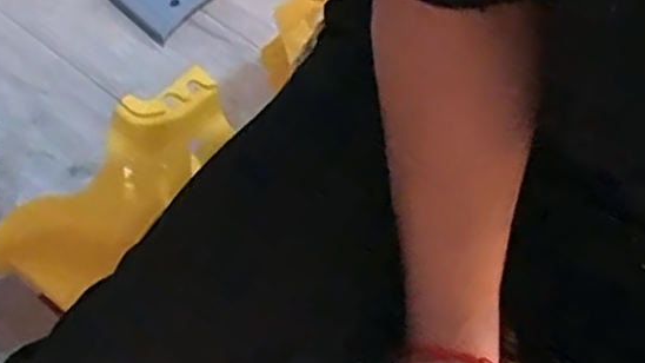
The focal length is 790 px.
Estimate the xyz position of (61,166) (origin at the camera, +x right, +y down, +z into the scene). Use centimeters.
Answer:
(-33.4, -1.9, 99.2)

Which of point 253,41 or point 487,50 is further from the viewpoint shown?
point 253,41

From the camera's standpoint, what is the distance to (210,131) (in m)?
0.831

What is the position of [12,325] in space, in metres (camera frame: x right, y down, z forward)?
(-0.341, 0.158, 0.840)

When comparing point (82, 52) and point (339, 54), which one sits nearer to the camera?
point (339, 54)

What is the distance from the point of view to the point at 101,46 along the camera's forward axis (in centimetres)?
109.2

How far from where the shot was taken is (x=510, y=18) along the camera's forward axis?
0.384 m

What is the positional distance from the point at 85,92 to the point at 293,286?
2.385 feet

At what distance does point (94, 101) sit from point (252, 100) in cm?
23.4

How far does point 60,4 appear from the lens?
1.140 meters

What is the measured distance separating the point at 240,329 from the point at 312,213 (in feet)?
0.244

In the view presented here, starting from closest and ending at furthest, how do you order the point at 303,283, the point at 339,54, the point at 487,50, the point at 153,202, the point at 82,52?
the point at 487,50, the point at 303,283, the point at 339,54, the point at 153,202, the point at 82,52

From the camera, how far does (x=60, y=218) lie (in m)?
0.752

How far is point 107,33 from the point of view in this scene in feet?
3.660

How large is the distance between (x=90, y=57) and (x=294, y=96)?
27.04 inches

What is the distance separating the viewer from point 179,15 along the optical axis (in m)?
1.162

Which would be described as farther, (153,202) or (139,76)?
(139,76)

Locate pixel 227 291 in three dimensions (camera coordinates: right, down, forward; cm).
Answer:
(-5.1, 5.9, 41.6)

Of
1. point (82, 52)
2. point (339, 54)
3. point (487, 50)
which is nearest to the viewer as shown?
point (487, 50)

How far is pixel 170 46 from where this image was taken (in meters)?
1.107

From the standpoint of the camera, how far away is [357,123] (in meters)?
0.447

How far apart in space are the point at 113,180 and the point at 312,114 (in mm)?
383

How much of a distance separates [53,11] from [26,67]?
4.14 inches
